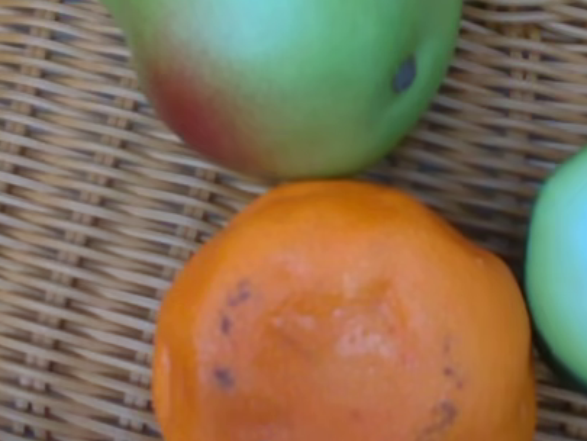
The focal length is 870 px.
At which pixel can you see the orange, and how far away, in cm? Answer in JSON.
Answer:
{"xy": [345, 356], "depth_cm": 14.9}

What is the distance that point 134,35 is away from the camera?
0.160 m

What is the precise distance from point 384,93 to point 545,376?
0.082 meters

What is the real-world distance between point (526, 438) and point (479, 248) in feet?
0.114

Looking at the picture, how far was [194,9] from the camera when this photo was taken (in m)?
0.146

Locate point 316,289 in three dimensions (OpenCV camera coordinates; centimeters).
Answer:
(0.4, 1.2, 15.2)

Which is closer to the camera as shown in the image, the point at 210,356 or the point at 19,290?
the point at 210,356

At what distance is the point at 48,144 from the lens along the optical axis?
21.5 cm

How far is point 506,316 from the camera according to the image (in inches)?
6.02

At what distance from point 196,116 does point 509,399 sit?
0.241 ft

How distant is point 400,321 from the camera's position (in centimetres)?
14.9

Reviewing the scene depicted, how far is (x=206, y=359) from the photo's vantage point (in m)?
0.152

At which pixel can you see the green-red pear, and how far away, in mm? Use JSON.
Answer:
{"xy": [270, 3], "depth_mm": 142}

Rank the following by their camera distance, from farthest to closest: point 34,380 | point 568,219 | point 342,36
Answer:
1. point 34,380
2. point 568,219
3. point 342,36

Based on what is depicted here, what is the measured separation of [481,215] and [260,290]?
0.073m

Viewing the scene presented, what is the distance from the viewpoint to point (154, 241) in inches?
8.17

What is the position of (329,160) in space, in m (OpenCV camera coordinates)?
(0.007, -0.011, 0.166)

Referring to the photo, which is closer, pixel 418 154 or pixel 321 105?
pixel 321 105

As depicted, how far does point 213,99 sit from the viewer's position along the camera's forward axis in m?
0.152
